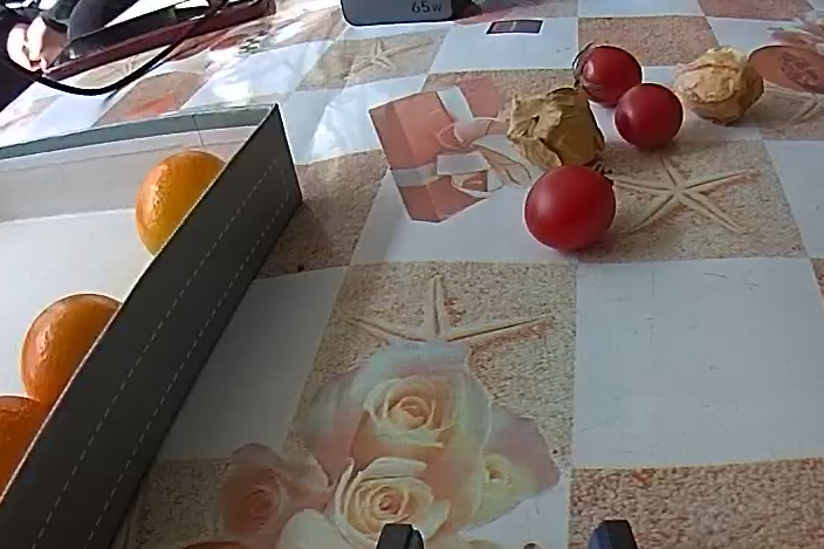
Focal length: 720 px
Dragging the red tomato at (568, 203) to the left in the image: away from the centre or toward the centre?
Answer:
Toward the centre
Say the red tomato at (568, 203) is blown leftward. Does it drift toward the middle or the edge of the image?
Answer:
The middle
